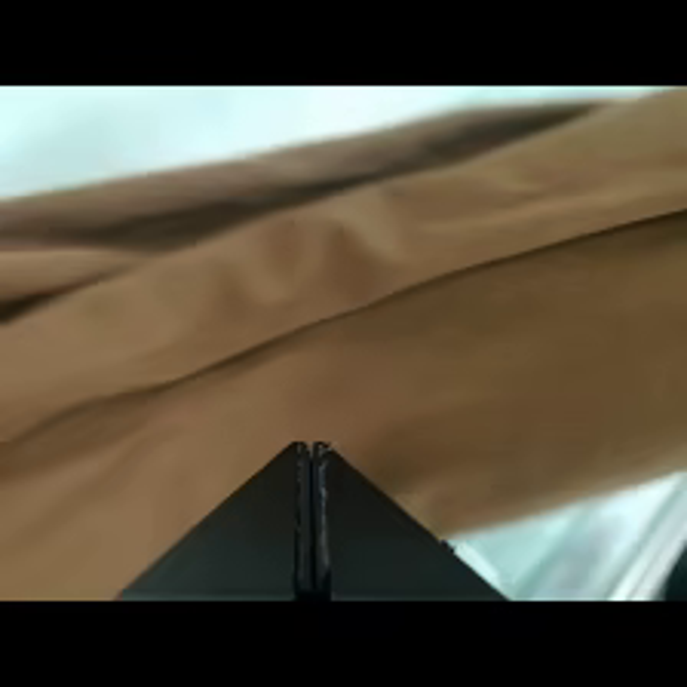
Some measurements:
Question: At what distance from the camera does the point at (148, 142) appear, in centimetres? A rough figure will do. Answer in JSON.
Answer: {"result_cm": 26}

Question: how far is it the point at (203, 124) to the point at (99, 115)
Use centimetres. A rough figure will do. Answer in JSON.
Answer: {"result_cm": 4}

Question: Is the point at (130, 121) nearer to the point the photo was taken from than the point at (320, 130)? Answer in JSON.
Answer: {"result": true}

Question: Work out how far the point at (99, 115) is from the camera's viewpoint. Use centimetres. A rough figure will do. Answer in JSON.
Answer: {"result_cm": 25}

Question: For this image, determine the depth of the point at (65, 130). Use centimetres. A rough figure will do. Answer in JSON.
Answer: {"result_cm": 25}

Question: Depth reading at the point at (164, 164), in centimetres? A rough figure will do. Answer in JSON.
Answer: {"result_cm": 27}

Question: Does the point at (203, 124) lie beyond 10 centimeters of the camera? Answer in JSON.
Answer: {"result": true}

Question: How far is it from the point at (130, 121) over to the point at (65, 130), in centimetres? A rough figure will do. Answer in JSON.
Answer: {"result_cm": 2}

